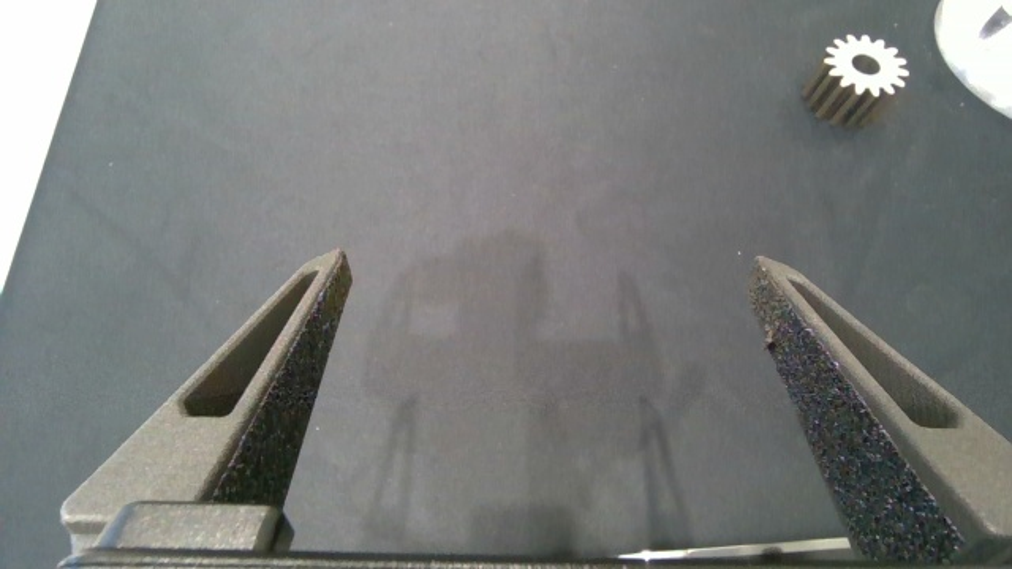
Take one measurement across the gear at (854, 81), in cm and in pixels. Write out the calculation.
True size ≈ 3.9 cm
Edge pixels: (828, 56), (882, 107)
Size in pixels = √((882 − 828)² + (107 − 56)²) = 74 px
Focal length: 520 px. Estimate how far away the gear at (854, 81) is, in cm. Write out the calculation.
Distance = focal length × true size ÷ size in pixels = 520 × 3.9 ÷ 74 = 27.4 cm
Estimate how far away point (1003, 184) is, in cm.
26.7
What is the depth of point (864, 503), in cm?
8.3
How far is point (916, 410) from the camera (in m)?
0.084
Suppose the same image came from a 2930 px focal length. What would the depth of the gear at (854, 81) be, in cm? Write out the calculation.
Distance = focal length × true size ÷ size in pixels = 2930 × 3.9 ÷ 74 = 154.4 cm
